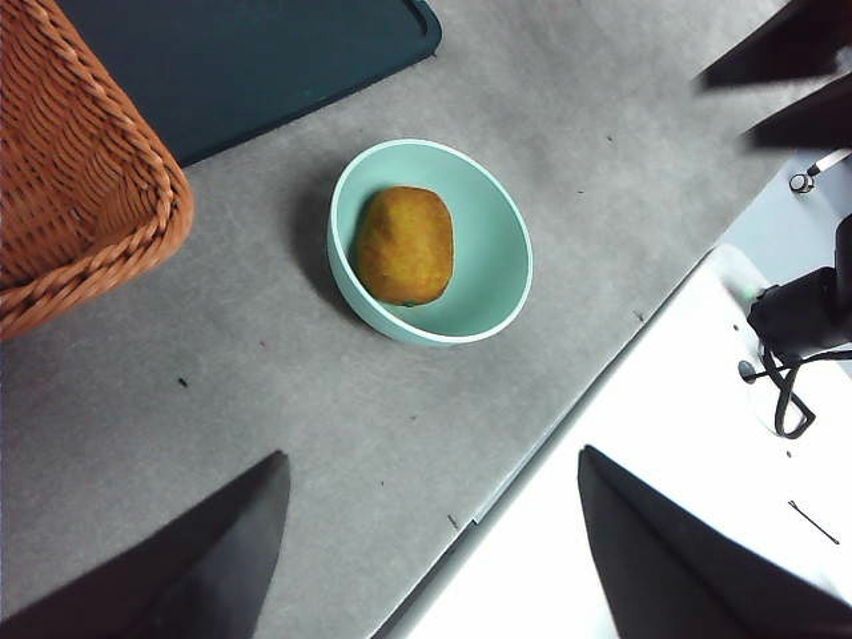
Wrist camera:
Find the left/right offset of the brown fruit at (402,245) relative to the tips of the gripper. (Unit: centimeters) 1.9 centimeters to the left.
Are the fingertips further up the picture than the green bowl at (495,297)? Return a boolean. False.
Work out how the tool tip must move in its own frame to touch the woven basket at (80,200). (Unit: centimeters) 16.7 centimeters to the left, then 2.4 centimeters up, then 18.1 centimeters forward.
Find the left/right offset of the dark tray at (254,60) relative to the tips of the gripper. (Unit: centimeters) 11.2 centimeters to the left.
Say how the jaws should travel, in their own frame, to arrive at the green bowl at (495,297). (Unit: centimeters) 3.4 centimeters to the right, then 4.1 centimeters down, then 23.2 centimeters forward.
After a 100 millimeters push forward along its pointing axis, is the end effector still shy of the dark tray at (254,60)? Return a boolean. True
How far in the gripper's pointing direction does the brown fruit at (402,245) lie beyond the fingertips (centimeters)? 21.3 centimeters.
